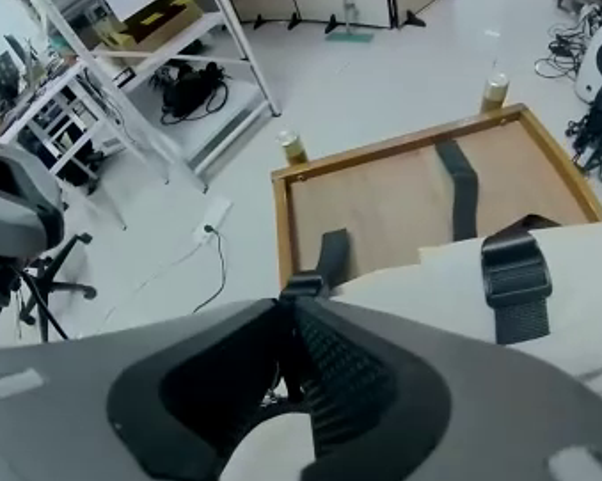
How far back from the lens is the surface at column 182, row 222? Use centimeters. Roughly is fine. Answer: Roughly 120 cm.
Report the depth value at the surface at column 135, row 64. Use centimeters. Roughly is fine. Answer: It's about 81 cm away.
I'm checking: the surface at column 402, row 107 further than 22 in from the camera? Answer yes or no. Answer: Yes.
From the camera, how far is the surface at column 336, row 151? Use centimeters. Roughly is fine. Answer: I'd estimate 113 cm.
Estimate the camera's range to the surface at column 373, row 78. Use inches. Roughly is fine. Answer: Roughly 50 in from the viewpoint.
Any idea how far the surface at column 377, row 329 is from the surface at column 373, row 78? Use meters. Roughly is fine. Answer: roughly 1.54 m
